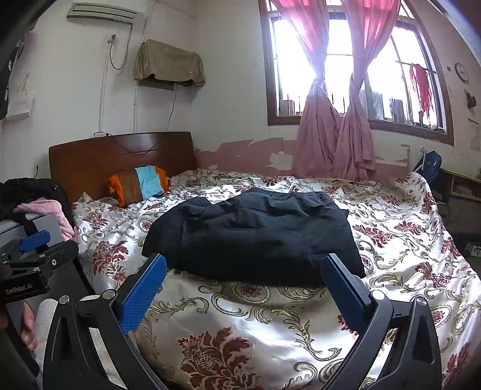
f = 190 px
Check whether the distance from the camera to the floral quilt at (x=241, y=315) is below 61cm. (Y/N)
Y
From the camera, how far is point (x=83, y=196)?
Maybe 88.0cm.
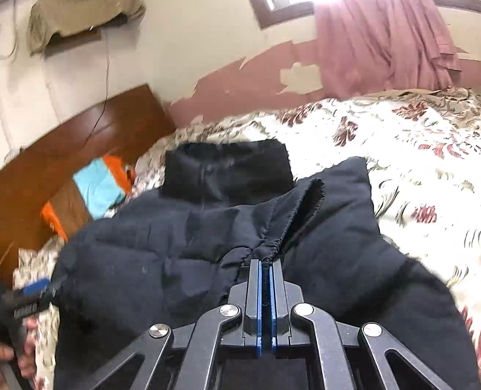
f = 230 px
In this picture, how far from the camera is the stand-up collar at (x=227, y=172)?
Somewhere near 39.5cm.
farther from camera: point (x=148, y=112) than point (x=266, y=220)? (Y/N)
Y
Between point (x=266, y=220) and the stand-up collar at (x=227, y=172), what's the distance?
The distance is about 15.0cm.
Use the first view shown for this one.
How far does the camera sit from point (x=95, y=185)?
Close to 100.5cm.
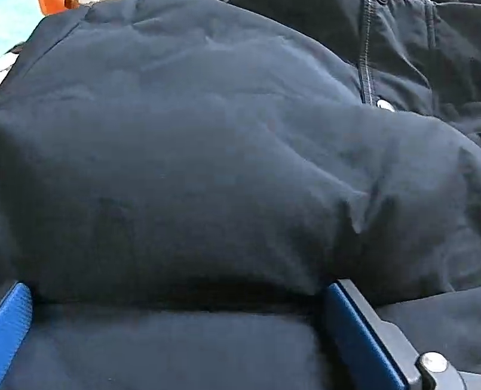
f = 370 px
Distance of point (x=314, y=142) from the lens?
Around 13.0cm.
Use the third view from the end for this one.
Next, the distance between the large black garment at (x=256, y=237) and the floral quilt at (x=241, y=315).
Straight line: 15.5cm.
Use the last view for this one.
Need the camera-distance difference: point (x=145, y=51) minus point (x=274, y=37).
Approximately -2.7cm.
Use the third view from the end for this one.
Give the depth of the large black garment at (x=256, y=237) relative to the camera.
Its depth is about 36.3cm.
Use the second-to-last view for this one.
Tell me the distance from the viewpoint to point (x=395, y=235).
19.5cm, roughly.
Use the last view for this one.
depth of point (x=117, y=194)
The camera is 11.1cm from point (x=117, y=194).
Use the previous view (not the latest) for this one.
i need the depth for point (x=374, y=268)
15.7cm, roughly.
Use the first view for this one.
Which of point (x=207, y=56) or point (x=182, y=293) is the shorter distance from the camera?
Point (x=182, y=293) is closest.
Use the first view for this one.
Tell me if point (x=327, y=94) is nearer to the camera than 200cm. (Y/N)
Y
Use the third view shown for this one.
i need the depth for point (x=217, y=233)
Roughly 11.0cm from the viewpoint.
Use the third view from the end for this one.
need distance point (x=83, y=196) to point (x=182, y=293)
About 108.3cm apart.
